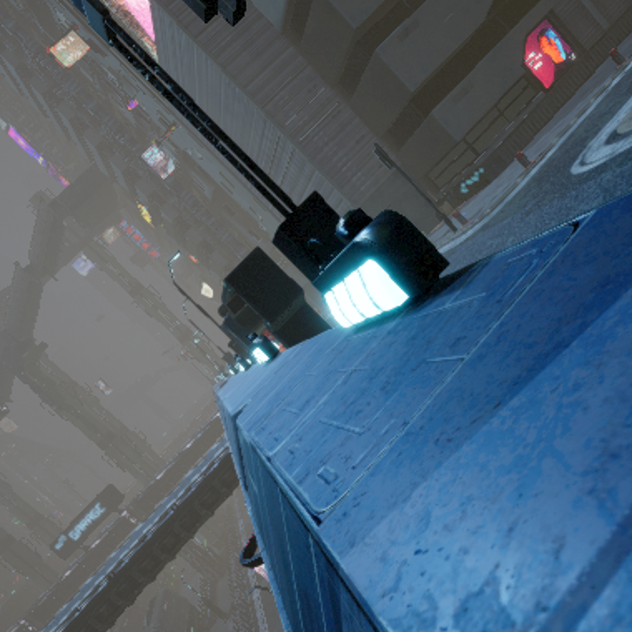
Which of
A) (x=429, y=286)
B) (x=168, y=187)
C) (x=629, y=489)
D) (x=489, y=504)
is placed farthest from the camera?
(x=168, y=187)

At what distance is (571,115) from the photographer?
1829cm

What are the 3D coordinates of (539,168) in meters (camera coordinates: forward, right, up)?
(15.49, 6.32, 4.04)

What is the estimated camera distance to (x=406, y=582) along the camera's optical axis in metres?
0.79

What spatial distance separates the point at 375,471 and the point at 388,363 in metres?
0.81

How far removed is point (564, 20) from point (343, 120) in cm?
942

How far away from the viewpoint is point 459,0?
71.2ft

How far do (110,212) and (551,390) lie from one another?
242ft

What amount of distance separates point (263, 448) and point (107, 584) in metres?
24.6

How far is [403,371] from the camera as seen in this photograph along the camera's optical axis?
5.85 feet

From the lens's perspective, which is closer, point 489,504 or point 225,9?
point 489,504

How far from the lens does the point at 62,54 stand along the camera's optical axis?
4835cm

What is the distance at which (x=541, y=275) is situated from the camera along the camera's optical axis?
57.1 inches

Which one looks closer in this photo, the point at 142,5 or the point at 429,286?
the point at 429,286

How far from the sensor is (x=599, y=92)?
1756 centimetres

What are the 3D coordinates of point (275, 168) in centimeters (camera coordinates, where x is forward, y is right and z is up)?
(2754, -199, 712)

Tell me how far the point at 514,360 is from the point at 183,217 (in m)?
50.1

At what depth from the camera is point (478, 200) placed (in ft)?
66.5

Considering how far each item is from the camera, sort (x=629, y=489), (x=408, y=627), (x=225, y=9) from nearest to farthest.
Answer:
(x=629, y=489)
(x=408, y=627)
(x=225, y=9)

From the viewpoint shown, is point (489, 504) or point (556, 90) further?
point (556, 90)

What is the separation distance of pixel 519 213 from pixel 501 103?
11050 mm

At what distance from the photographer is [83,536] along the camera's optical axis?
1875 inches

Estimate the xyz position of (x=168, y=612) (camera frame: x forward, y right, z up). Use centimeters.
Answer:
(4317, -1263, -2557)
